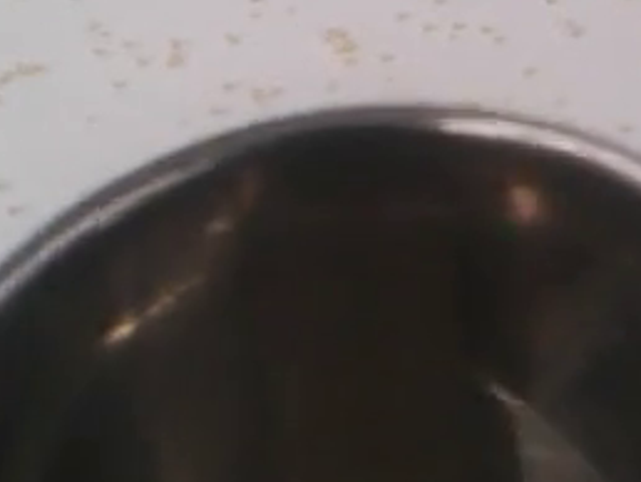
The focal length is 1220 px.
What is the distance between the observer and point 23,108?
218 mm

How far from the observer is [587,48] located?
0.222 metres

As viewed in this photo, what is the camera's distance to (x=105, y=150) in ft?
0.689

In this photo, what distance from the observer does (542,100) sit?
8.40 inches

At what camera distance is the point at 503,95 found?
21.4 cm

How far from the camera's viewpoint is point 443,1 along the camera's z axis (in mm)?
233

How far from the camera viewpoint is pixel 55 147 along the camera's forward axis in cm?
21.1

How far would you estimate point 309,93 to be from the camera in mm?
217

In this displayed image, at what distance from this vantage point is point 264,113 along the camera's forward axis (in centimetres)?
21.5
